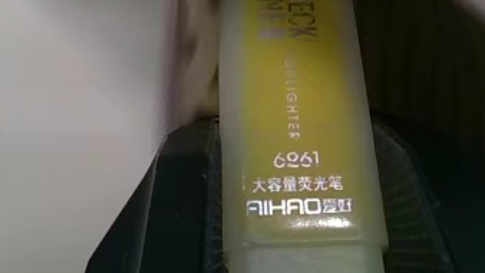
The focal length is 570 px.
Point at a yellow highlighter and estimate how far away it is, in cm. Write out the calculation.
Location: (293, 89)
Edge pixels: (220, 109), (368, 103)
Size in pixels = sqrt((368 - 220)^2 + (109 - 103)^2) = 148 px
Real size: about 2.3 cm
Distance = focal length * real size / size in pixels = 570 * 2.3 / 148 = 8.9 cm
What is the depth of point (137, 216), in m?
0.069
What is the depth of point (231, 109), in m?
0.088
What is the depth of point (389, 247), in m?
0.078
